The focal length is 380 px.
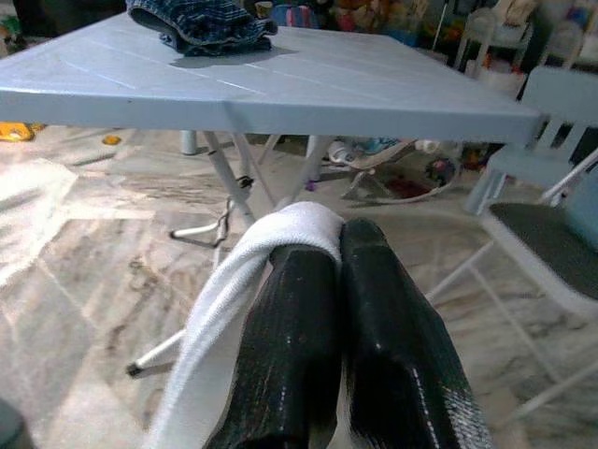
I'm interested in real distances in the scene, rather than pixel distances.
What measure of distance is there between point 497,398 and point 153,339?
2.913 ft

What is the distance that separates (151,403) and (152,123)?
0.679 m

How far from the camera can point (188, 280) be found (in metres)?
1.171

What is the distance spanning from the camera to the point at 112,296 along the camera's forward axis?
1.093 meters

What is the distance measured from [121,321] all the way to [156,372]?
196 mm

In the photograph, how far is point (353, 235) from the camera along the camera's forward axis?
3.30 inches

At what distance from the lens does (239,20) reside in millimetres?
700

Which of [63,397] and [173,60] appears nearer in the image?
[173,60]

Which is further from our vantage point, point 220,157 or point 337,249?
point 220,157

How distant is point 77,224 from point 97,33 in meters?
0.795

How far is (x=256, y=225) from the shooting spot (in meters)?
0.093

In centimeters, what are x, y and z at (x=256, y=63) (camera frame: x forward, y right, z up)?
(65.4, -7.3, 27.0)

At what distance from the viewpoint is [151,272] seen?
118.1 centimetres

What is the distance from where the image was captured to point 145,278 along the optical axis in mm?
1160

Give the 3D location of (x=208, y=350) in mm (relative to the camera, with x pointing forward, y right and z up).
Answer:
(83, -20, -29)

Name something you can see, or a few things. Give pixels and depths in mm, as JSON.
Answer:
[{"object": "white cloth", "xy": [244, 280], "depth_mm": 84}]

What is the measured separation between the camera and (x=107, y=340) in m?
0.980
